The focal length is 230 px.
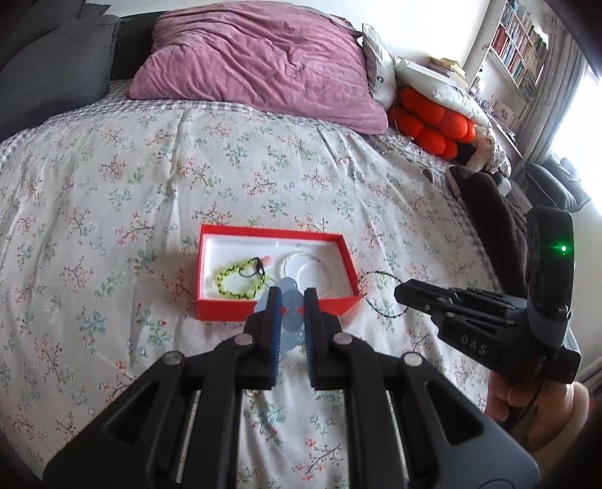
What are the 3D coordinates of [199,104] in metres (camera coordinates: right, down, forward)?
(-0.214, -0.308, 0.443)

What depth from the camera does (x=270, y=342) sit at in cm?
7.8

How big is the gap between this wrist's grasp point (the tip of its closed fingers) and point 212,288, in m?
0.117

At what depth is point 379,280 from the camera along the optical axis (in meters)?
0.331

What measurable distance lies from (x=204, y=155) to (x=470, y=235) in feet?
1.977

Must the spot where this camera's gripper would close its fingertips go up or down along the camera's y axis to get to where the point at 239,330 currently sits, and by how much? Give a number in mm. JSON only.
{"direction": "down", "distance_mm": 67}

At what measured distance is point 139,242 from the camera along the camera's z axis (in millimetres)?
252

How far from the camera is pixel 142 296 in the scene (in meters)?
0.212

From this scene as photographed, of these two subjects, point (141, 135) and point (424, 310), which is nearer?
point (424, 310)

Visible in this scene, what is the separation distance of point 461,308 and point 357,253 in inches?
9.11

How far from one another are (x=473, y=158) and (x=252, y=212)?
0.979 metres

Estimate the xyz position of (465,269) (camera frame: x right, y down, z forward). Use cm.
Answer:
(37.3, 6.9, 38.9)

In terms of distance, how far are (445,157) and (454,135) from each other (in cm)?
11.2

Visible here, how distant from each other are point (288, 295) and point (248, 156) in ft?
1.047

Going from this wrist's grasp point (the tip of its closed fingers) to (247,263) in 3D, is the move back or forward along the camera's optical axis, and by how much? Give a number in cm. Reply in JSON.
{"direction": "forward", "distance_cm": 12.1}

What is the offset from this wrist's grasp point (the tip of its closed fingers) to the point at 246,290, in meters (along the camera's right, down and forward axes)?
(-0.046, 0.020, 0.100)

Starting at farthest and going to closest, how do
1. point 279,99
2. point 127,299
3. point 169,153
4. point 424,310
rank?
point 279,99
point 169,153
point 127,299
point 424,310

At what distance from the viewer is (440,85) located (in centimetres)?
55.6

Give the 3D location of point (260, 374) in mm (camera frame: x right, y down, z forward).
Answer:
(-10, 46, 67)

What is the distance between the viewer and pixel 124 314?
193 millimetres

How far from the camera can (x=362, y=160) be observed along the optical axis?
500mm

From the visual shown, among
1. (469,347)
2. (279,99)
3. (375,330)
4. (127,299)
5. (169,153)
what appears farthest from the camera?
(279,99)

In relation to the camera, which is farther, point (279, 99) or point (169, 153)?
point (279, 99)

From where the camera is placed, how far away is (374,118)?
0.669 meters

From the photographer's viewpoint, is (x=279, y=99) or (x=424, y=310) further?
(x=279, y=99)

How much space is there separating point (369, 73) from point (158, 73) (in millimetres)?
702

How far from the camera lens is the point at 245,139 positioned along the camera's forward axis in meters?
0.405
